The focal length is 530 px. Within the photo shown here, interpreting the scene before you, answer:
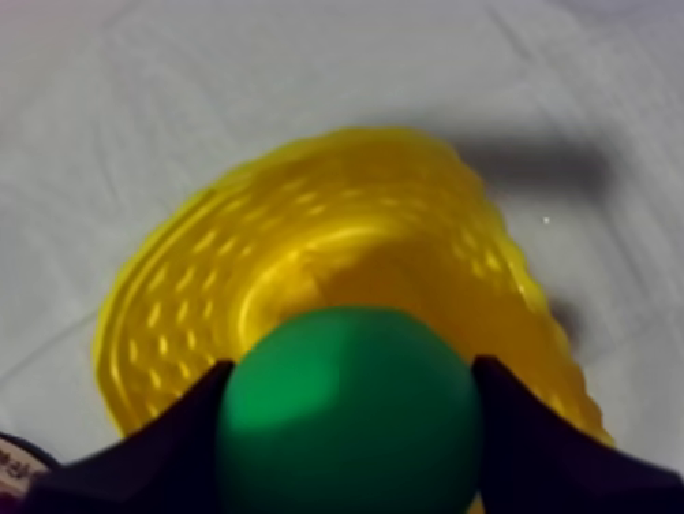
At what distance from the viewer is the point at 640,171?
26.3 centimetres

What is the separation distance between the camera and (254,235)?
0.860ft

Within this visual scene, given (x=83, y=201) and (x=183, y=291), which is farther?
(x=83, y=201)

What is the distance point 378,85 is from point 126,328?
0.193 metres

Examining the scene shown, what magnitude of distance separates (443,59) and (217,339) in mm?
206

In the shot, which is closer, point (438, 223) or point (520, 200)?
point (438, 223)

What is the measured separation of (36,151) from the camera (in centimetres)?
35.5

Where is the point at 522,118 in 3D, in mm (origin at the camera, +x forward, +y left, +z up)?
(280, -101, 78)

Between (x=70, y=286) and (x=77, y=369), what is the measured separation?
58 mm

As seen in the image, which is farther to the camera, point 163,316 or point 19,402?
point 19,402

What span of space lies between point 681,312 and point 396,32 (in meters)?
0.235

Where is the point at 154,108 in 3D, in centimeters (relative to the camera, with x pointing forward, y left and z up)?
(33.2, 12.6, 9.9)

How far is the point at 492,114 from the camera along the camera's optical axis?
0.284 metres

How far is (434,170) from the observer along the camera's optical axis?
203mm

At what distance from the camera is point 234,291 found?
29.2 centimetres

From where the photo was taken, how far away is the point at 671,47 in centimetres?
26.1

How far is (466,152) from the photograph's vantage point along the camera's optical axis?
0.286 m
